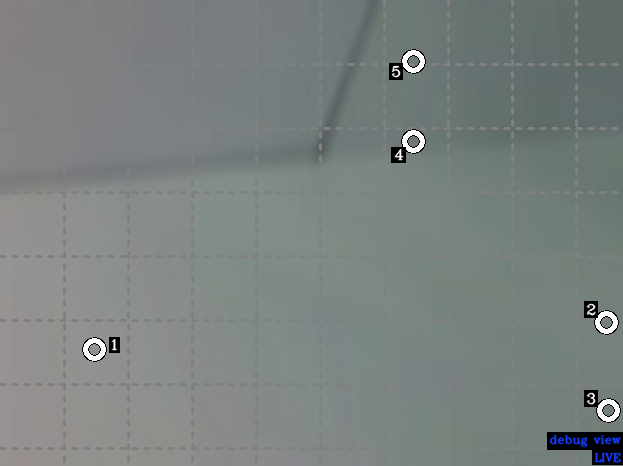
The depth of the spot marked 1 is 16.6 inches.
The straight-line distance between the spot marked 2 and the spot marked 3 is 3.4 inches.
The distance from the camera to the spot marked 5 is 25.9 inches.
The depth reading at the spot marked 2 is 22.6 inches.
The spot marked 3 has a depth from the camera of 19.5 inches.
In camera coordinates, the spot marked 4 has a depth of 27.7 inches.
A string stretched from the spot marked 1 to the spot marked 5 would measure 11.9 inches.
